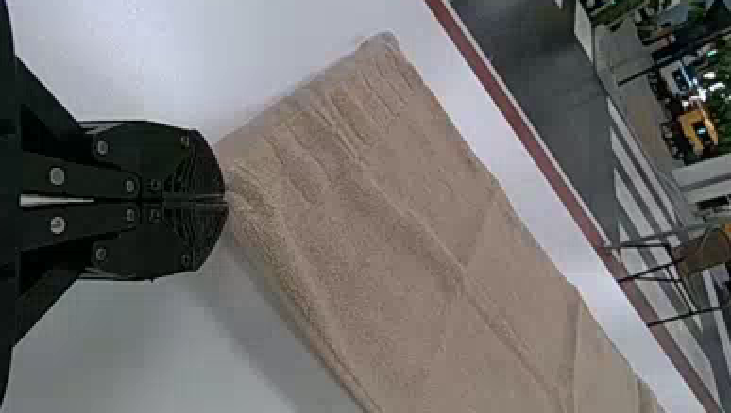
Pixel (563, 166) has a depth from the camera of 3.4 meters.
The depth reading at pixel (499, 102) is 2.9 meters.
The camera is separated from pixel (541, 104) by 3.5 meters.
